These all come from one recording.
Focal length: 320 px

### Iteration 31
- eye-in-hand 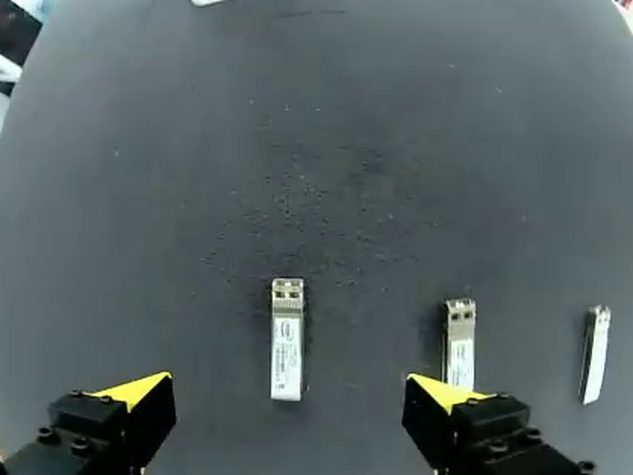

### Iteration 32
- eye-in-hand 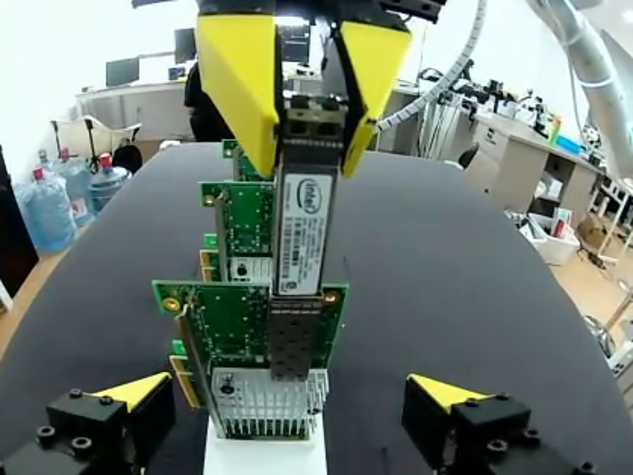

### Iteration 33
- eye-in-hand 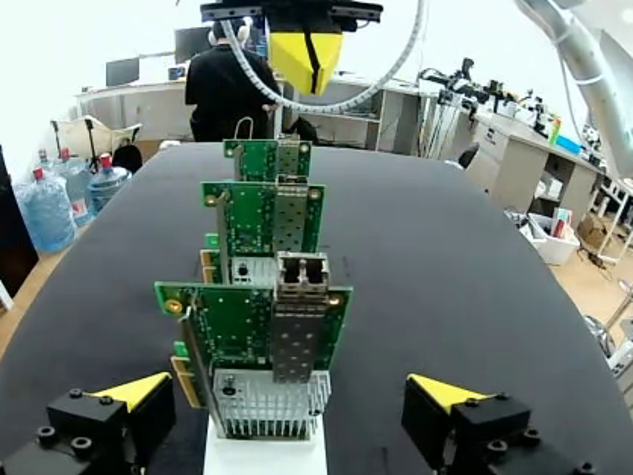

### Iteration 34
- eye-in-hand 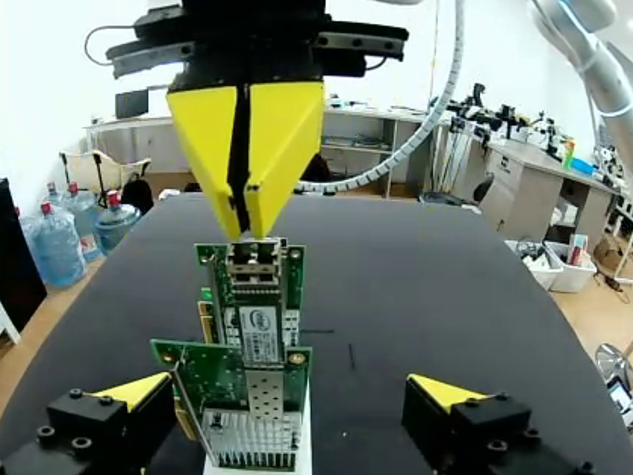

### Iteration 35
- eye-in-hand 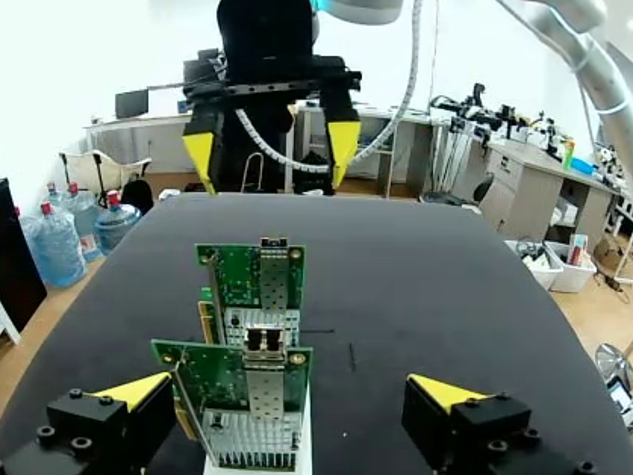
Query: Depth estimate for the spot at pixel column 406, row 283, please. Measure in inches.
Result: 16.2
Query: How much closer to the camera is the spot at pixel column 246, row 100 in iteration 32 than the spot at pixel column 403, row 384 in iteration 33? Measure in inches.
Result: 5.8
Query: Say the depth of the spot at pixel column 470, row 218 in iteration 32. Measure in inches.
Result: 19.4
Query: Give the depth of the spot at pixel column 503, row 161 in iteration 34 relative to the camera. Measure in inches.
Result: 67.5
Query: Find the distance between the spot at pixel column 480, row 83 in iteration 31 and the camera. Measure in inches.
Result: 6.1
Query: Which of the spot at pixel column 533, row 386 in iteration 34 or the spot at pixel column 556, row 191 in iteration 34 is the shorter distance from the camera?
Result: spot at pixel column 533, row 386 in iteration 34
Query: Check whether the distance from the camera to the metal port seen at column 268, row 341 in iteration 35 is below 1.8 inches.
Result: nope
